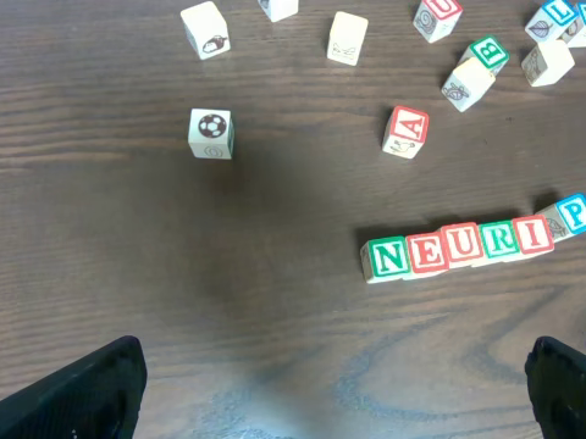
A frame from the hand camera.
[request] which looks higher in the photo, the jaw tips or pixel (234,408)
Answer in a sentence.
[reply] The jaw tips are higher in the photo.
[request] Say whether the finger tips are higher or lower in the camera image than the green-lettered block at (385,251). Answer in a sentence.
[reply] In the camera image, the finger tips appear lower than the green-lettered block at (385,251).
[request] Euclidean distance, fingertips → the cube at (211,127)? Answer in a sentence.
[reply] Distance from the claw tips to the cube at (211,127) is estimated at 25.5 cm.
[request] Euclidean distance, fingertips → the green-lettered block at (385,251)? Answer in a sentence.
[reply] Distance from the claw tips to the green-lettered block at (385,251) is estimated at 20.6 cm.
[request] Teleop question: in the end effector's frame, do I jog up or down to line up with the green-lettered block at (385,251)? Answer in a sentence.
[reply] In the end effector's frame, pointing straight at the green-lettered block at (385,251) requires the gripper to move down.
